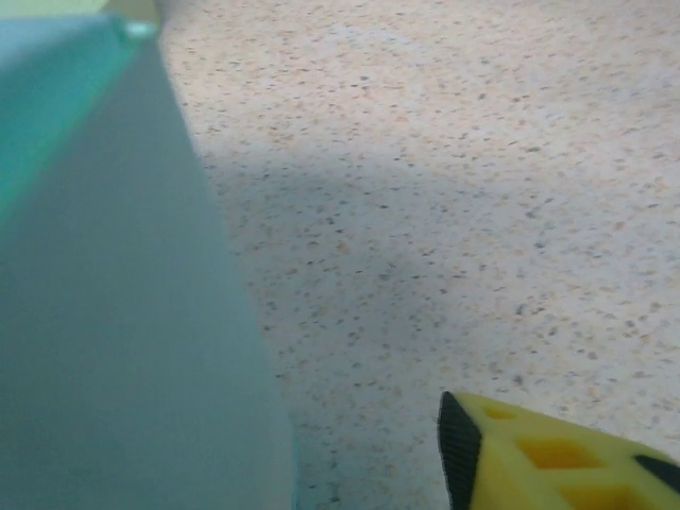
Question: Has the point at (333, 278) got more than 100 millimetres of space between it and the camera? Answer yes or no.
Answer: yes

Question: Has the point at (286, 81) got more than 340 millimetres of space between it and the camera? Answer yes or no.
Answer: no

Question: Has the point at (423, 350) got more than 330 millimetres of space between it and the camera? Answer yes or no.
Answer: no

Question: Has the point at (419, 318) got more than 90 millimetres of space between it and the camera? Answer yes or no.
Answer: yes

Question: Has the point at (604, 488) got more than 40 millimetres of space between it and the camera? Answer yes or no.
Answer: yes

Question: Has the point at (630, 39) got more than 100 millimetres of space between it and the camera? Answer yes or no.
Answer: yes

